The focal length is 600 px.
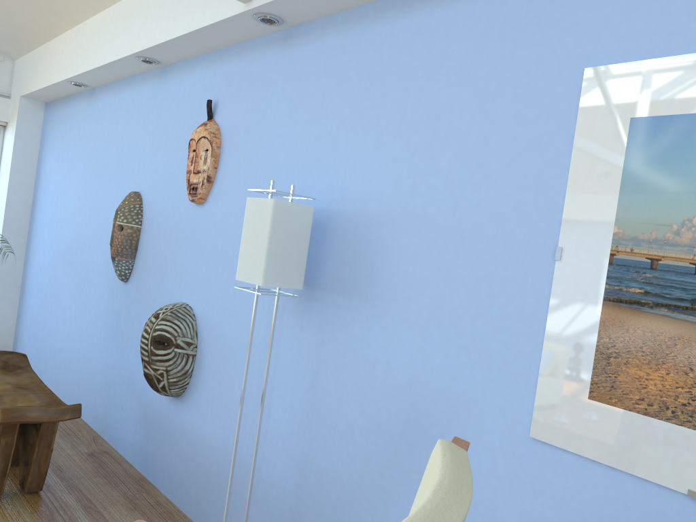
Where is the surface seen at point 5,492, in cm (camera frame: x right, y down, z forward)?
(-156, 105, 274)

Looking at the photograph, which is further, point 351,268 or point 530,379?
point 351,268

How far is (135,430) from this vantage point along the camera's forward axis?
10.7ft

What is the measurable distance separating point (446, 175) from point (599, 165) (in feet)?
1.56

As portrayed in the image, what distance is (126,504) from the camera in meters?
2.79

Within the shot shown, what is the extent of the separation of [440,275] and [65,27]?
3.66 metres

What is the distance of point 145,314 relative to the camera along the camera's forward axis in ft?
10.8

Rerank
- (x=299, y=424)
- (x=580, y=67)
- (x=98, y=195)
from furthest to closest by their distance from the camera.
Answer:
(x=98, y=195) → (x=299, y=424) → (x=580, y=67)

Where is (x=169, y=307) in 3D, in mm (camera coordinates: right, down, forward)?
(-861, 225, 2910)

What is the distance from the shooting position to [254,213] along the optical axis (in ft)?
6.97

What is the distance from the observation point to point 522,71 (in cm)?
165

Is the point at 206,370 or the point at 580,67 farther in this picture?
the point at 206,370

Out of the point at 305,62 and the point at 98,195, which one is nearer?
the point at 305,62

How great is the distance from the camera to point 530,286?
1573 mm

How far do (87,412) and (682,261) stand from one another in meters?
3.58

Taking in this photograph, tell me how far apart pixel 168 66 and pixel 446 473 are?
119 inches

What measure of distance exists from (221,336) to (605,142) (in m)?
1.82

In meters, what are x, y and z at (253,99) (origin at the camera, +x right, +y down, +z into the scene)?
(-0.42, -0.72, 2.68)

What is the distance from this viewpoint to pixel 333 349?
83.6 inches

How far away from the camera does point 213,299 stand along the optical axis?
2.78 m

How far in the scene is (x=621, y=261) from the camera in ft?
4.58

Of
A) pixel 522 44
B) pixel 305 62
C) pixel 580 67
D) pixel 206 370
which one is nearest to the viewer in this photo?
pixel 580 67

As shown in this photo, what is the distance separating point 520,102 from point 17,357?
2.96m
